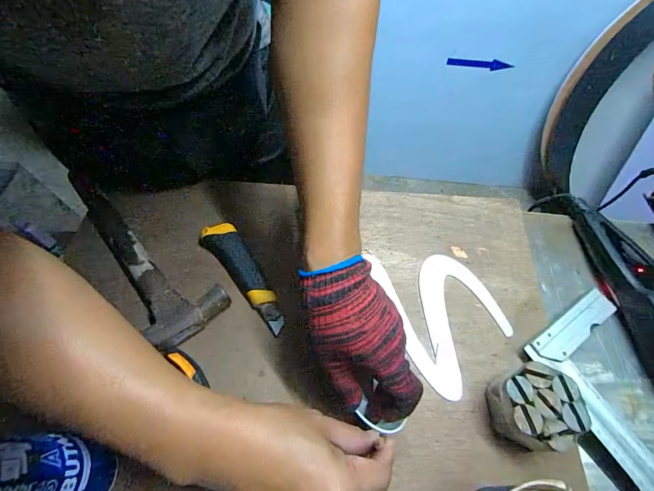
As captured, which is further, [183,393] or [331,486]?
[183,393]

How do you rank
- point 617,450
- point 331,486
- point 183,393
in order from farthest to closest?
point 617,450, point 183,393, point 331,486

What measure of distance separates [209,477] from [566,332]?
0.382 metres

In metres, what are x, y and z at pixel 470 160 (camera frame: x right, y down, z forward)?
(0.593, -0.346, 1.340)

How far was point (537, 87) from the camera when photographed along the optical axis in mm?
1087

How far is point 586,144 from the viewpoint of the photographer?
100.8cm

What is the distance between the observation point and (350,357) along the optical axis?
0.260 m

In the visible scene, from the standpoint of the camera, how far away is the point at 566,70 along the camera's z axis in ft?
3.399

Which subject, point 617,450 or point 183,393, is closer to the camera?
point 183,393

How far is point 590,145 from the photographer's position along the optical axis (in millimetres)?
1002

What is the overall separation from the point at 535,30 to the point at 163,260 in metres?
1.344

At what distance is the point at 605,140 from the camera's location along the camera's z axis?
983 millimetres

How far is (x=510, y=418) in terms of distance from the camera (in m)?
0.291

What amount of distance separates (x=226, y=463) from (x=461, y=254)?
34.8cm

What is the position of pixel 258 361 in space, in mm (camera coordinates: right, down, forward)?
(-74, 128, 364)

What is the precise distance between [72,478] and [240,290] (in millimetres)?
210

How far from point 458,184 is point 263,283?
126.6cm

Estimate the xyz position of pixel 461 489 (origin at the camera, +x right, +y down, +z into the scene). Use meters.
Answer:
(0.126, 0.228, 0.297)

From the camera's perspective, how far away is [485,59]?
116.2 cm

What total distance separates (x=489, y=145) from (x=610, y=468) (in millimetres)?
1175

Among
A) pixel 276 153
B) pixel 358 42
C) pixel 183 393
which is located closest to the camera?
pixel 183 393

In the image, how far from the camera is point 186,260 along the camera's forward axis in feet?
1.410

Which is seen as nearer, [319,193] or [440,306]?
[319,193]
